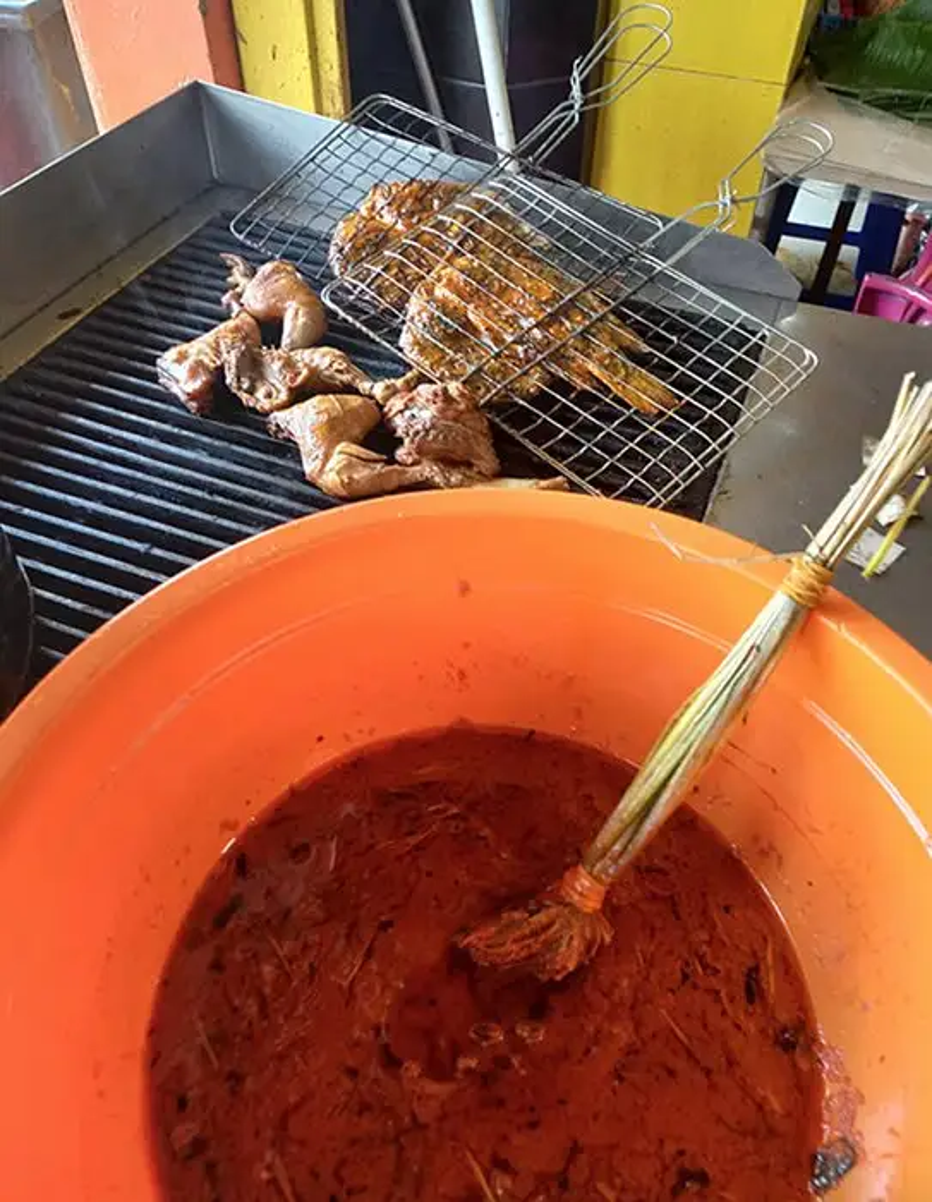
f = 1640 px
The image puts the wire grill basket seen at x=541, y=289 at a depth of 117.9 centimetres.
The image puts point x=623, y=543 at a depth of 88.2 centimetres.
The image puts point x=771, y=60 at a depth of 150.0 centimetres.
The image puts point x=574, y=268 at a depth of 122.4 centimetres.
The image puts point x=349, y=761 at a depth of 95.2 centimetres.
